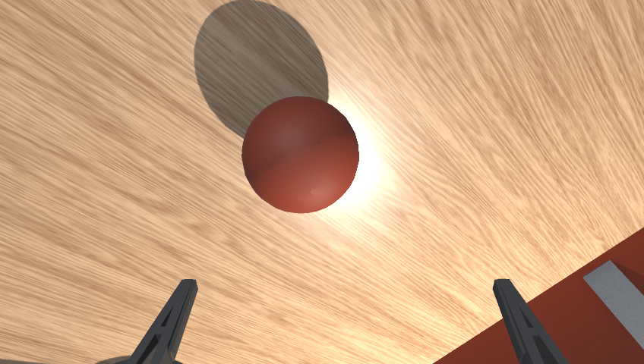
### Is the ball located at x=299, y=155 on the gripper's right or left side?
Left

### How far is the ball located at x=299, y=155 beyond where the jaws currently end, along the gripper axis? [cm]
9.7 centimetres

